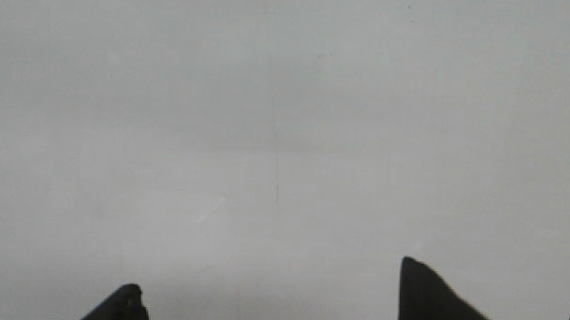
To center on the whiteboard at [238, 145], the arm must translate left.
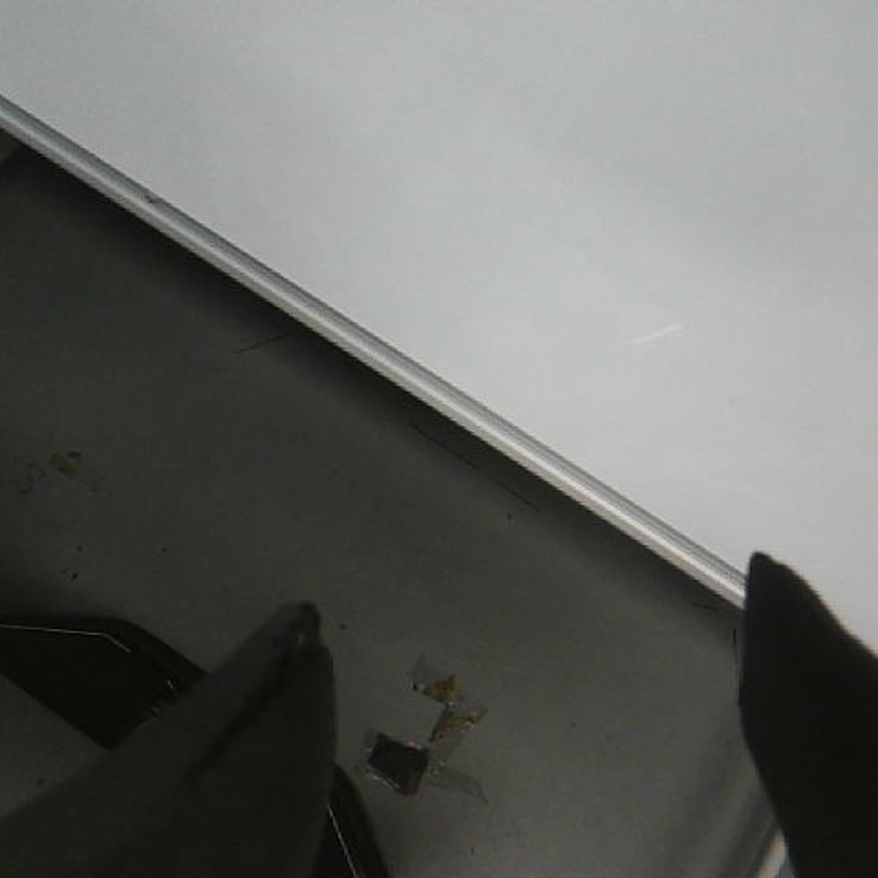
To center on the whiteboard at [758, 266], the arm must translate right.
